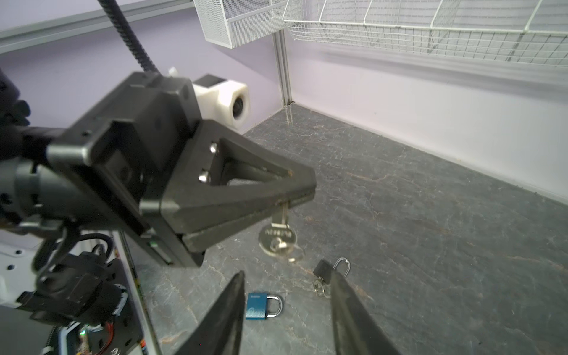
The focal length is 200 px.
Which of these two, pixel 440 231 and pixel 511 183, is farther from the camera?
pixel 511 183

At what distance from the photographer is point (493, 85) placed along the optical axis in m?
0.424

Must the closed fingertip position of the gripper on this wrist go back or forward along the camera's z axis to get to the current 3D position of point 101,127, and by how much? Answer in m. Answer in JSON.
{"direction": "back", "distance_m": 0.019}

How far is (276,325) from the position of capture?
333mm

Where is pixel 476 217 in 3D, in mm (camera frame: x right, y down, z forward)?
(390, 90, 410)

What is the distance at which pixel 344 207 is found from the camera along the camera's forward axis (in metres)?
0.472

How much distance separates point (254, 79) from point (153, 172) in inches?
28.89

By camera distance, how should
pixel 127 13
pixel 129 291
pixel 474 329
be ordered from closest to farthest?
pixel 474 329, pixel 129 291, pixel 127 13

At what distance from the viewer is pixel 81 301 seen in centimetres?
30.4

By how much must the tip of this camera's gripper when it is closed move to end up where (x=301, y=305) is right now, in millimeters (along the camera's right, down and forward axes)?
(26, 170, 253)

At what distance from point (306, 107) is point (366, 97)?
253mm

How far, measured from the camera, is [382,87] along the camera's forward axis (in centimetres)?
59.0

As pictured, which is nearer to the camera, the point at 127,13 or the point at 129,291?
the point at 129,291

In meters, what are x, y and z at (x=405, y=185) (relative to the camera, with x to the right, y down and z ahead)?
(0.290, 0.034, 0.488)

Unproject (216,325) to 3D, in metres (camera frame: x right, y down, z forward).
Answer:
(-0.024, 0.049, 0.068)

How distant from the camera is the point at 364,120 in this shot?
0.689 metres

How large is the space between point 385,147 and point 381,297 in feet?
1.276

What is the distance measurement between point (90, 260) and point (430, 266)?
23.35 inches

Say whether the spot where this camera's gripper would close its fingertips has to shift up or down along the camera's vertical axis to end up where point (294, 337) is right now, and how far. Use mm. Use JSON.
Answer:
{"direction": "down", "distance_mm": 200}

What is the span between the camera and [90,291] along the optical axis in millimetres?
317

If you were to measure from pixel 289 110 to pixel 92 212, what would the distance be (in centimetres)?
78.4

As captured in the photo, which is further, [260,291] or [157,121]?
[260,291]

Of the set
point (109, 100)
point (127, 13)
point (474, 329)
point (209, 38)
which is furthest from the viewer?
point (209, 38)

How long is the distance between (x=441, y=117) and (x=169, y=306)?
0.739m

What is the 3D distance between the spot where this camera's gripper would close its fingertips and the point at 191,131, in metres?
0.094

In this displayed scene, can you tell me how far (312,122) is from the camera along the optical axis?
740 mm

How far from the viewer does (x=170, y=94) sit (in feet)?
0.327
